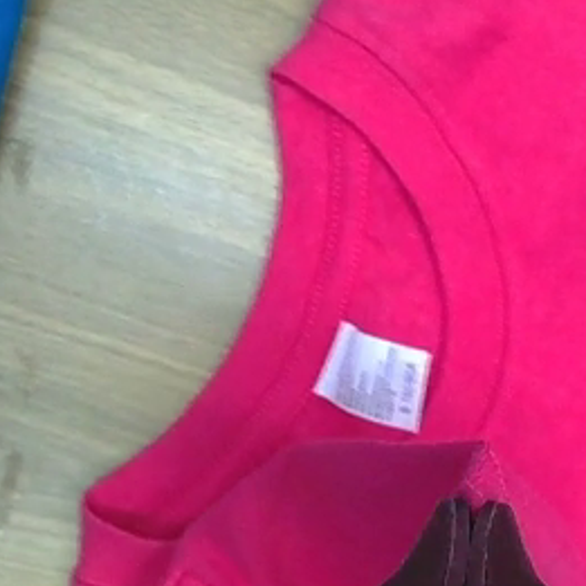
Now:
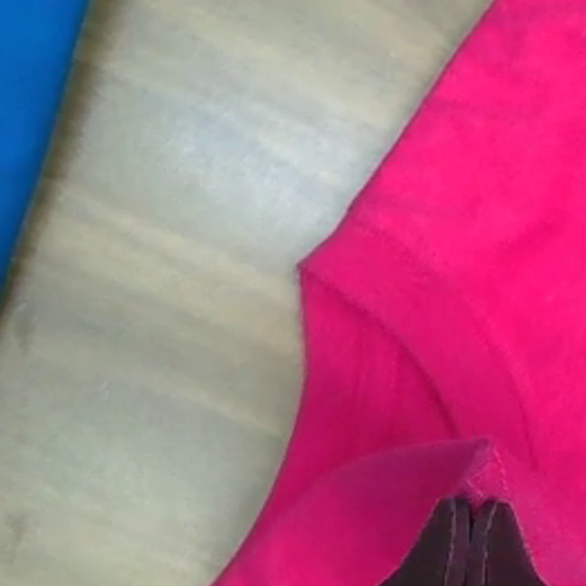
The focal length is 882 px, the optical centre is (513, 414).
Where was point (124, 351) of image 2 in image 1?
[117, 182]
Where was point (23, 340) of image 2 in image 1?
[17, 177]
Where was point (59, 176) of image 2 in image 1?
[36, 13]
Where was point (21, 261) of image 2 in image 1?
[7, 99]
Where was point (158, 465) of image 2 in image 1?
[161, 291]
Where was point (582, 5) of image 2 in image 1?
out of view
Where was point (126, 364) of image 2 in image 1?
[121, 195]
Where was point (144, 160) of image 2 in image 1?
out of view
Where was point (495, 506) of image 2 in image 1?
on the gripper
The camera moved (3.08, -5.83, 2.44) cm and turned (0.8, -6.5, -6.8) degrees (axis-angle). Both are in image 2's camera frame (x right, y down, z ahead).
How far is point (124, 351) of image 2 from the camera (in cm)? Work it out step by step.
Match in image 1: (117, 182)
Lens distortion: small
Corrected for the turn = (117, 182) rotated by (-0.8, 6.5, 6.8) degrees = (261, 167)
Disparity in y = 167 − 351 = -184 px
Pixels from centre = 167 − 414 = -247 px
Depth = (focal length × move down − pixels from centre × move ahead) / disparity = (882 × (-5.83) − (-247) × 2.44) / (-184) = (-5142.06 − (-602.68)) / (-184) = -4539.38 / (-184) = 24.7 cm
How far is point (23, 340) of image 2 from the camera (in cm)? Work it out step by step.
Match in image 1: (17, 177)
Lens distortion: too large to triangulate
Depth ≈ 23.9 cm
